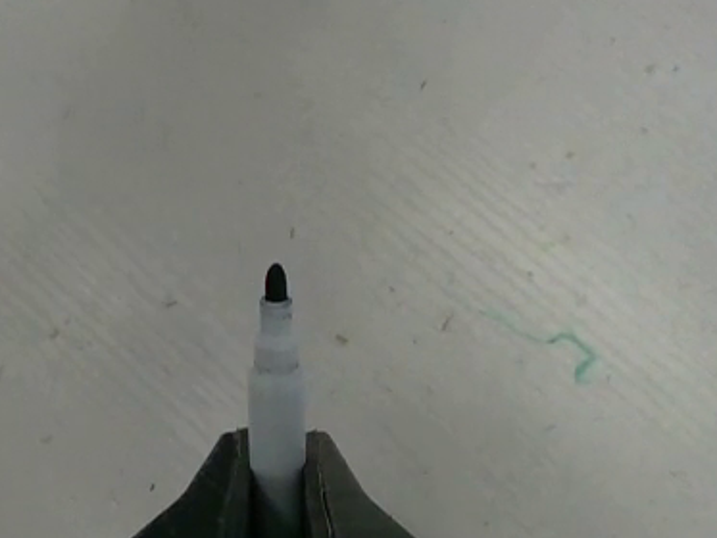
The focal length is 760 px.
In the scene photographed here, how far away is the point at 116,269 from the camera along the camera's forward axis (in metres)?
0.214

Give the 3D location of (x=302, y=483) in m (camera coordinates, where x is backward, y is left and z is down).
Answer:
(-0.120, 0.009, 0.035)

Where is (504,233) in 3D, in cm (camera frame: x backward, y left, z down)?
(-21.6, -4.0, -0.9)

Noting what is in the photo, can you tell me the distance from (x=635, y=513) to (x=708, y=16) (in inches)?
5.42

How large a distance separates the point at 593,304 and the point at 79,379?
14.8cm

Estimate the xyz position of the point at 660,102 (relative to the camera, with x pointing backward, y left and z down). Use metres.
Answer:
(-0.216, -0.081, -0.044)

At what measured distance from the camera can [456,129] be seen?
8.48 inches

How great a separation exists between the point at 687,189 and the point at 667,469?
7.8 cm

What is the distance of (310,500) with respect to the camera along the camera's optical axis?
0.357ft

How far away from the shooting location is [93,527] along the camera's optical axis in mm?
215

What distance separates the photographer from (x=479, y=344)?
21.6cm

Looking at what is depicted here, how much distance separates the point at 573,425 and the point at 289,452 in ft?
0.399

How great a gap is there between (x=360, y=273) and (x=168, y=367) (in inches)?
2.43

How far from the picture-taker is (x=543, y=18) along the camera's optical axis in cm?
21.6

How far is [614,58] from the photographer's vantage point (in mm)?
216

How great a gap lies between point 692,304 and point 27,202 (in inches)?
7.49

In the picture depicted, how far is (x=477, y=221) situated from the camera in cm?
21.6

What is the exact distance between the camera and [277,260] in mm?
215
